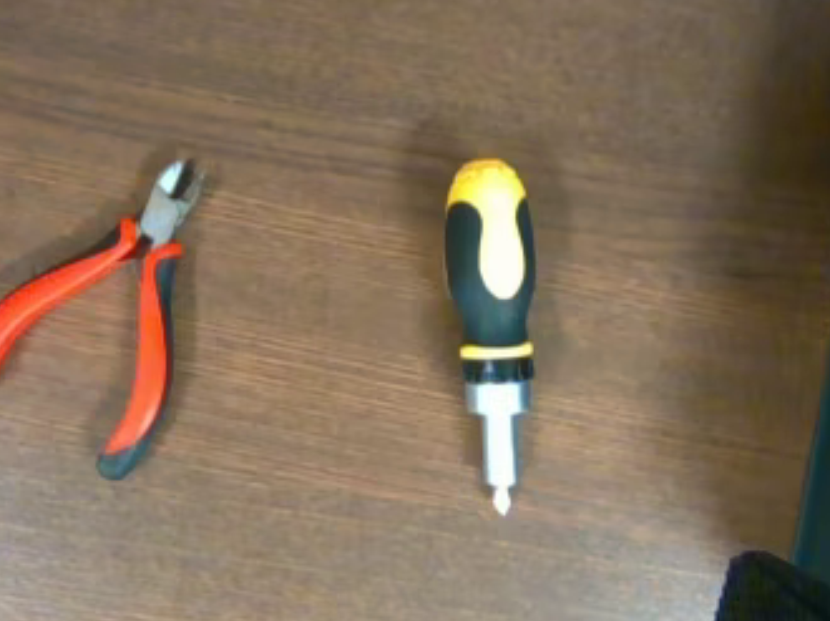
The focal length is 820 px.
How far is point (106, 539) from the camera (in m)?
0.28
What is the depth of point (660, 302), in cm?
29.9
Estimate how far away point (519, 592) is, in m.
0.29
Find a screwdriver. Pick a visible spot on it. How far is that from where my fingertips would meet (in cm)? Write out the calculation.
Where the fingertips would meet: pixel (331, 599), depth ≈ 9.5 cm
Screwdriver: pixel (491, 270), depth ≈ 26.6 cm
Ahead = object depth − fingertip depth = 26.6 − 9.5 = 17.1 cm
Right of the fingertips ≈ 5.0 cm
Down from the fingertips ≈ -4.7 cm
Distance = √(ahead² + right² + down²) = √(17.1² + 5.0² + (-4.7)²) = 18.4 cm
